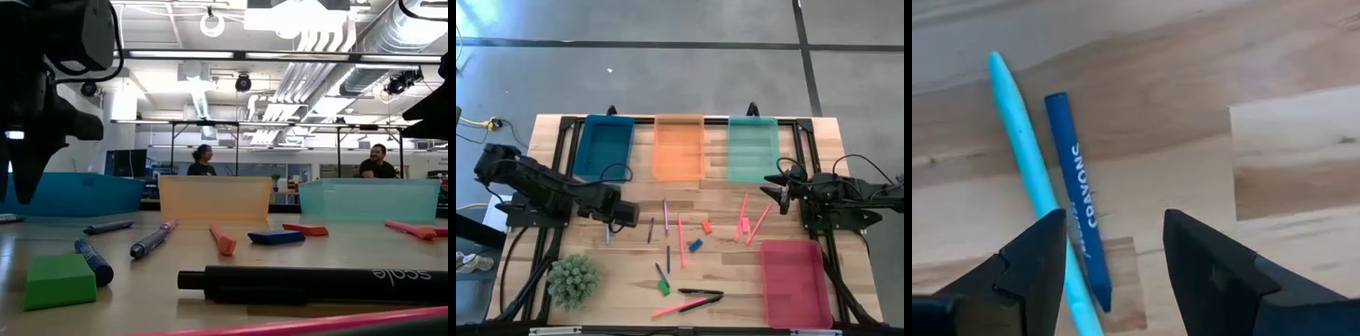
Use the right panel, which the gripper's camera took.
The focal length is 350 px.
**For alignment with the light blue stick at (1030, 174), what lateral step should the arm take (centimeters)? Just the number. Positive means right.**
-3.2

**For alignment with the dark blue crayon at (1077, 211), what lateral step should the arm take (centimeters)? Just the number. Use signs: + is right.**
-1.5

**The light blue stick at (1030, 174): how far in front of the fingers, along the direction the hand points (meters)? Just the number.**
0.025

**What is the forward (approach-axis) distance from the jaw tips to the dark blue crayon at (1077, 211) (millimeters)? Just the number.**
22

